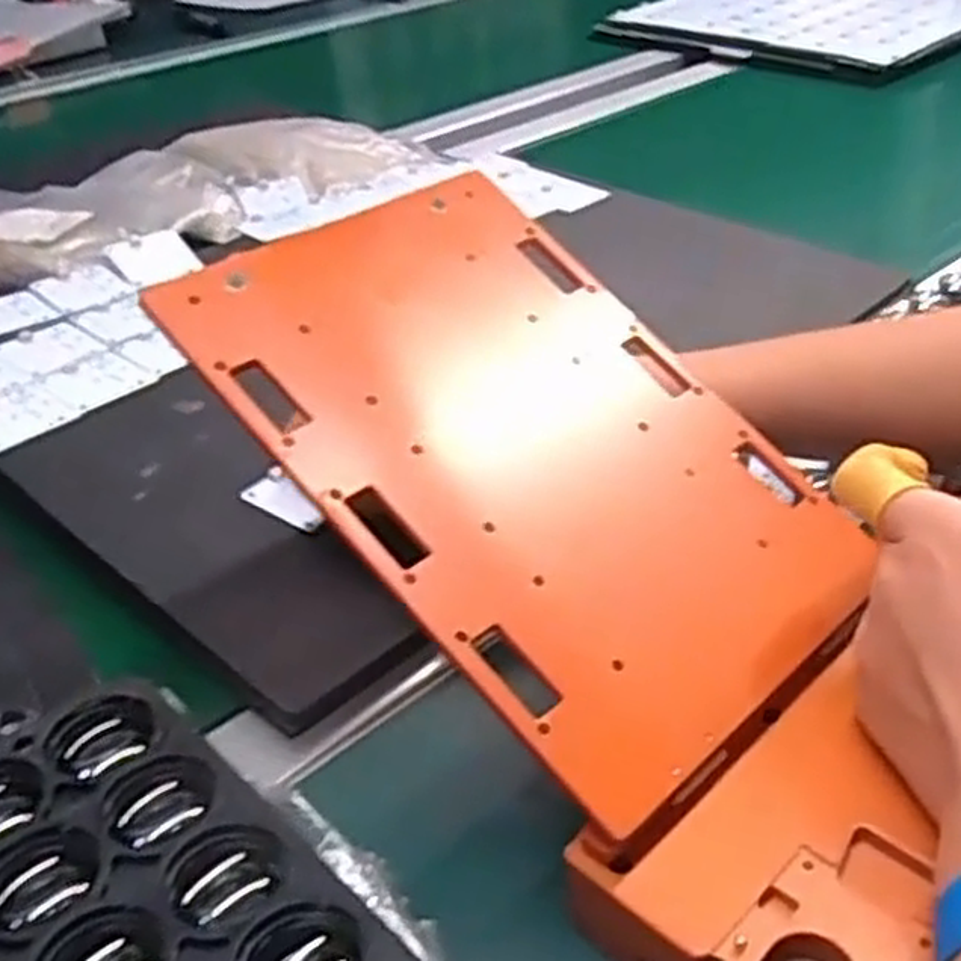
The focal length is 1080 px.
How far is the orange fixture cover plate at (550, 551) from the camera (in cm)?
37.6
